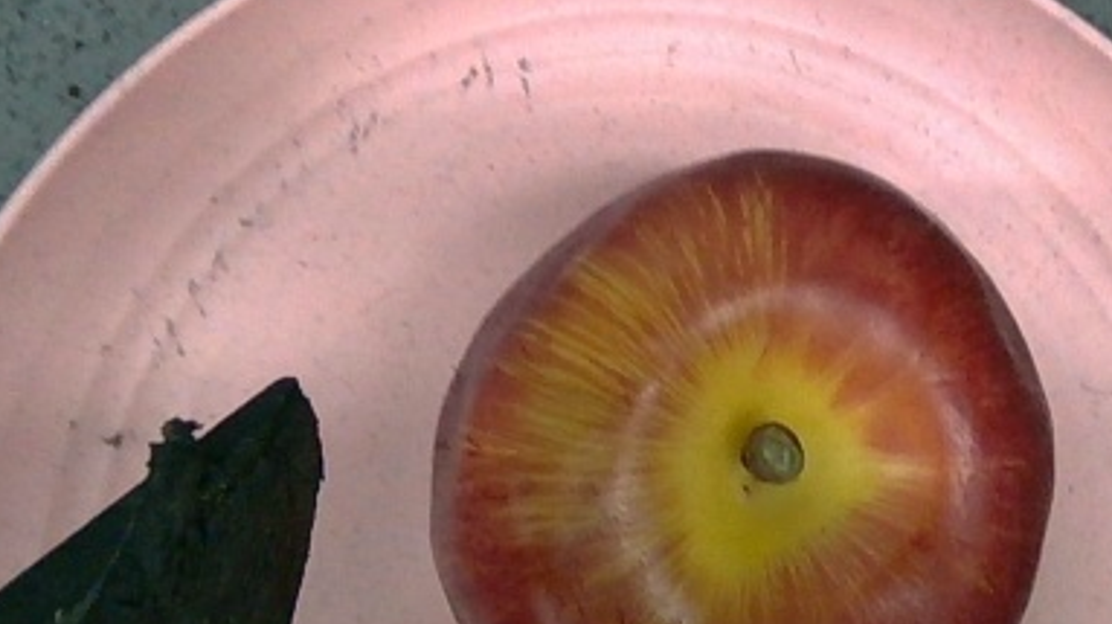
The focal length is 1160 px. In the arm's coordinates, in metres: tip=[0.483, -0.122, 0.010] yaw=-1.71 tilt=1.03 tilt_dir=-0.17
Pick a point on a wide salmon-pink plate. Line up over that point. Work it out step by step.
Wide salmon-pink plate: at (312, 187)
Going straight down, the gripper lands at: (761, 493)
Offset right in the image ≈ -0.069 m
Offset up in the image ≈ 0.065 m
Image right, in the arm's axes = (cos(yaw), sin(yaw)) = (cos(-1.71), sin(-1.71)) = (-0.139, -0.990)
Image up, in the arm's axes = (-sin(yaw), cos(yaw)) = (0.990, -0.139)
Move = offset right × image right + offset up × image up = -0.069 × (-0.139, -0.990) + 0.065 × (0.990, -0.139) = (0.074, 0.059) m
New position = tip + move = (0.483, -0.122) + (0.074, 0.059) = (0.557, -0.063) m
Distance to move = √(0.074² + 0.059²) = 0.095 m
Lined up to begin with (within 0.02 m)? 0.095 ≥ 0.02, so no
